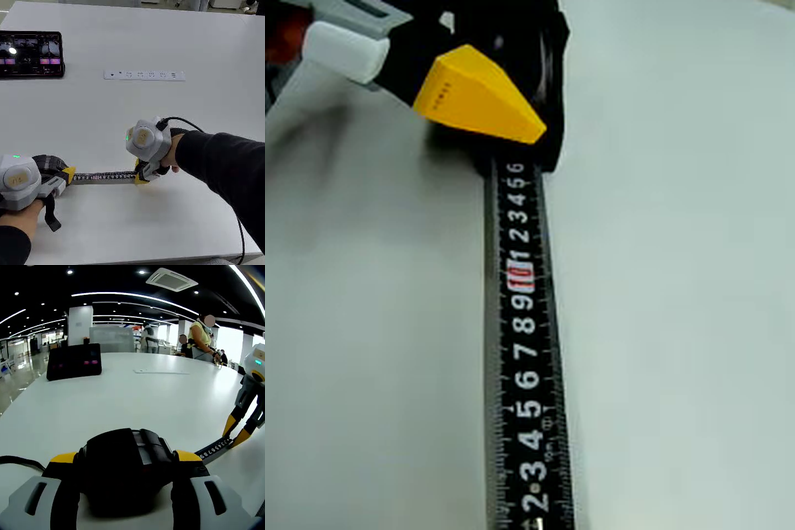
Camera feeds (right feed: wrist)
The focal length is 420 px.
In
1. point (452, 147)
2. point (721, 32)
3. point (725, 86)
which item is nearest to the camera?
point (452, 147)

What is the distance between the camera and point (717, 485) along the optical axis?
0.122 meters

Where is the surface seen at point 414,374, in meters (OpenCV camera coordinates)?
(-0.044, 0.040, 0.148)

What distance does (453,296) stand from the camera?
0.166 m

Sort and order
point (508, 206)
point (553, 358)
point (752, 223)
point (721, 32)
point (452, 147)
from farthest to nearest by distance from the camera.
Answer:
point (721, 32), point (452, 147), point (752, 223), point (508, 206), point (553, 358)

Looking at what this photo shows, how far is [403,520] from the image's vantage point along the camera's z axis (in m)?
0.119

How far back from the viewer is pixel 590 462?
0.425 feet

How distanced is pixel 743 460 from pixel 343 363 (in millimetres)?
160

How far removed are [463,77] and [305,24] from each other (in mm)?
95

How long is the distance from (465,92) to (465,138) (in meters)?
0.066

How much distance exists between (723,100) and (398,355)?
24.6 cm

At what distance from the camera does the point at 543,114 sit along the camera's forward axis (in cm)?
17.2

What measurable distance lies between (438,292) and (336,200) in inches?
3.35

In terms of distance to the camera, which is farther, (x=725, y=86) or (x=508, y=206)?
(x=725, y=86)

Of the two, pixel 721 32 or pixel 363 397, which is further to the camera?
pixel 721 32

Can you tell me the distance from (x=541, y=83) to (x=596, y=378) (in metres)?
0.124

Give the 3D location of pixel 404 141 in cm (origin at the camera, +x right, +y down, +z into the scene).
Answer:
(-7.0, -7.2, 22.1)

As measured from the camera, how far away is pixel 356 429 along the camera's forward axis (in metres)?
0.137

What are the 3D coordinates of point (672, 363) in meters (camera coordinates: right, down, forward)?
(0.055, 0.036, 0.148)

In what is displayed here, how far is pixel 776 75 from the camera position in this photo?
0.873 feet

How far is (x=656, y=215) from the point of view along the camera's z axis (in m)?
0.187

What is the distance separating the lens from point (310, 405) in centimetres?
14.2

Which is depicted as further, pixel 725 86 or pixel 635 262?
pixel 725 86
